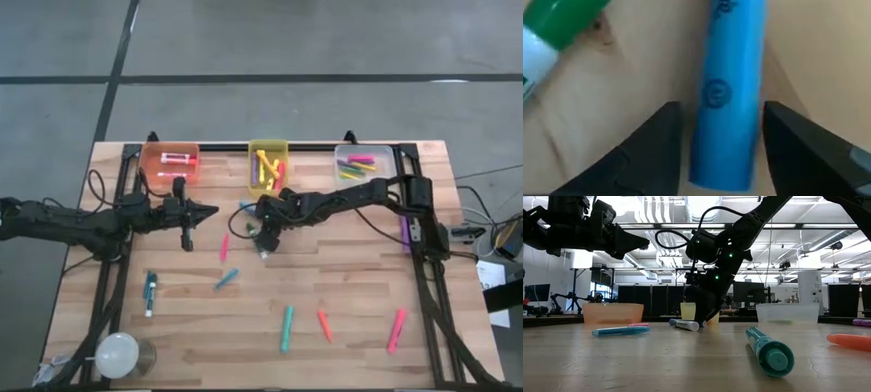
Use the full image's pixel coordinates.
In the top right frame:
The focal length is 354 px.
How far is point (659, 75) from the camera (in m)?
0.110
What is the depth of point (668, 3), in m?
0.114
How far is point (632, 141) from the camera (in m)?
0.078
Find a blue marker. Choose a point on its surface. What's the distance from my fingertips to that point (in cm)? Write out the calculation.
Where the fingertips would meet: at (729, 120), depth ≈ 10.9 cm
Blue marker: at (729, 53), depth ≈ 9.7 cm
Forward = object depth - fingertip depth = 9.7 - 10.9 = -1.2 cm
Right of the fingertips ≈ -0.1 cm
Down from the fingertips ≈ -2.0 cm
Straight-line distance = √(forward² + right² + down²) = √((-1.2)² + (-0.1)² + (-2.0)²) = 2.3 cm
